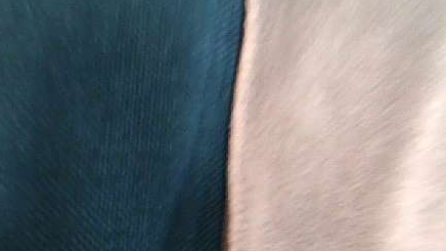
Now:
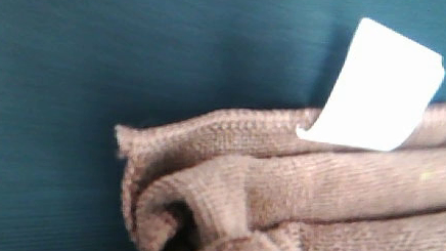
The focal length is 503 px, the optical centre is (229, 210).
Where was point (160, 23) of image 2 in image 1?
out of view
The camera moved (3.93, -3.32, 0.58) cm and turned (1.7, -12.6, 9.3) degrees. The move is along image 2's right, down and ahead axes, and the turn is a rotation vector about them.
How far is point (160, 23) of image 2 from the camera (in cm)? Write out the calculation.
In image 1: out of view, so can't triangulate
Estimated depth ≈ 14.2 cm
